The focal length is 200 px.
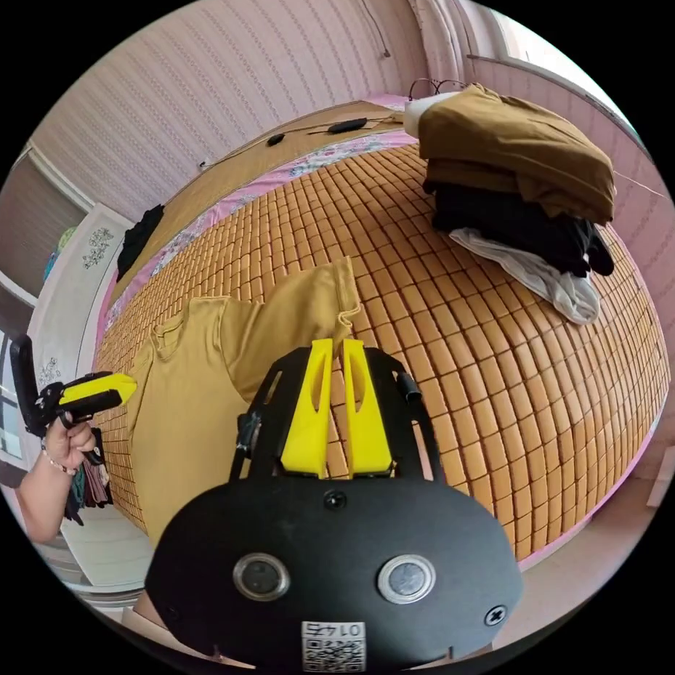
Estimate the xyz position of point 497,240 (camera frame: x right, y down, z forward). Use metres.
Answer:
(0.209, -0.127, 0.200)

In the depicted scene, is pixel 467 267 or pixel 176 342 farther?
pixel 176 342

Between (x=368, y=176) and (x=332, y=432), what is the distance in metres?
0.448

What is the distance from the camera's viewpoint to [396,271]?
0.245m

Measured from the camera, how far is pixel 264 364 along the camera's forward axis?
253mm

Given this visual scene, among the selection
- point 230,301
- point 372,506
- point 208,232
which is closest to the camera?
point 372,506

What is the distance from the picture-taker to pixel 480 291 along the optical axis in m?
0.205

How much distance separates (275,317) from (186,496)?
0.340 m

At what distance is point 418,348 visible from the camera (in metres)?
0.206

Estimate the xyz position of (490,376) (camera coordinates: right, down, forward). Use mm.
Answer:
(158, 39, 173)

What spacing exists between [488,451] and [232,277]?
451 millimetres

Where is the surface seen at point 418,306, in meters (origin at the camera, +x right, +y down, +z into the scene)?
(0.093, -0.035, 0.221)

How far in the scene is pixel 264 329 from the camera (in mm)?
267

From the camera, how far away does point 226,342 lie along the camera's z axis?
0.289 metres

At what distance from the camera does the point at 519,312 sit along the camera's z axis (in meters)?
0.181

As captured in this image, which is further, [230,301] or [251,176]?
[251,176]

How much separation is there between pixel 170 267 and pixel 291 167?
471 millimetres

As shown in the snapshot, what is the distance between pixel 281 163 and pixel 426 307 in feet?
2.152

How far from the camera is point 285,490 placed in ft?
0.147

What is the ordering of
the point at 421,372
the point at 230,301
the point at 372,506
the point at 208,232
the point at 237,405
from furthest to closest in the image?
1. the point at 208,232
2. the point at 230,301
3. the point at 237,405
4. the point at 421,372
5. the point at 372,506

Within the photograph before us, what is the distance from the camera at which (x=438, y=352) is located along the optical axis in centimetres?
19.8

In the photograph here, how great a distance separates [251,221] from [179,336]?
0.968 feet
